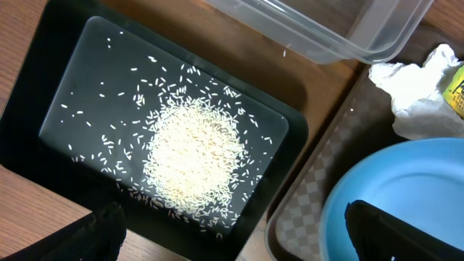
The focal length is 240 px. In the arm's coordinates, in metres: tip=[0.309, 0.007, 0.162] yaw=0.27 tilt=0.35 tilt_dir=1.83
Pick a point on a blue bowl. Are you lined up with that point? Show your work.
Blue bowl: at (407, 180)
Where the gripper would land: (232, 144)
Gap right in the image: about 0.196 m
Gap up in the image: about -0.035 m
Image right, in the arm's axes = (cos(yaw), sin(yaw)) = (cos(0.27), sin(0.27)) = (0.964, 0.267)
Image up, in the arm's axes = (-sin(yaw), cos(yaw)) = (-0.267, 0.964)
Move = gap right * image right + gap up * image up = 0.196 * (0.964, 0.267) + (-0.035) * (-0.267, 0.964) = (0.198, 0.019) m
Goal = tip + move = (0.309, 0.007) + (0.198, 0.019) = (0.507, 0.026) m
Length of the move = sqrt(0.198^2 + 0.019^2) = 0.199 m
Lined up (within 0.02 m)? 0.199 >= 0.02, so no
